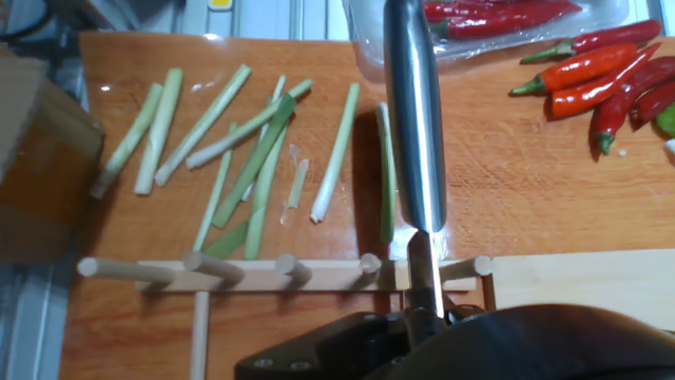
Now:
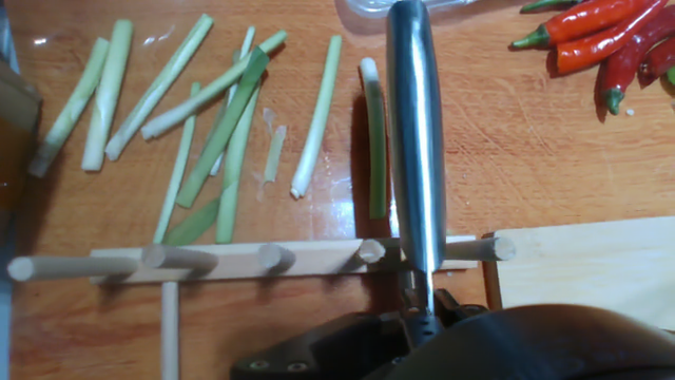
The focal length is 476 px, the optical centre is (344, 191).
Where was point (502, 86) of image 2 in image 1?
[502, 128]
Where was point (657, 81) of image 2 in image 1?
[647, 125]
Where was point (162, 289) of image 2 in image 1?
[196, 298]
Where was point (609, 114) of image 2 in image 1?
[602, 154]
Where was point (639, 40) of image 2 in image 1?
[628, 89]
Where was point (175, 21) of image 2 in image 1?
[219, 70]
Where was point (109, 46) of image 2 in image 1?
[162, 90]
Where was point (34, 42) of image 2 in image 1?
[101, 88]
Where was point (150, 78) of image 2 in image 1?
[195, 117]
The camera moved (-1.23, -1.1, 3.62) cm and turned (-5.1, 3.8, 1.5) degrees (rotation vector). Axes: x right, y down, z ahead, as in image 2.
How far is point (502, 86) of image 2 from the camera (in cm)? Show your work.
Same point in image 1: (502, 128)
Lens distortion: small
With the camera's turn undone = (502, 128) rotated by (5.1, -3.8, -1.5) degrees = (468, 82)
Disparity in x = 468 - 502 = -34 px
Pixels from centre = 468 - 344 = 124 px
Depth = (focal length * move right - pixels from centre * move ahead) / disparity = (476 * (-1.23) - 124 * 3.62) / (-34) = (-585.48 - 448.88) / (-34) = -1034.36 / (-34) = 30.4 cm
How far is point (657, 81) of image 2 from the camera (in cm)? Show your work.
Same point in image 1: (647, 125)
Lens distortion: small
With the camera's turn undone = (647, 125) rotated by (5.1, -3.8, -1.5) degrees = (607, 77)
Disparity in x = 607 - 657 = -50 px
Pixels from centre = 607 - 344 = 263 px
Depth = (focal length * move right - pixels from centre * move ahead) / disparity = (476 * (-1.23) - 263 * 3.62) / (-50) = (-585.48 - 952.06) / (-50) = -1537.54 / (-50) = 30.8 cm
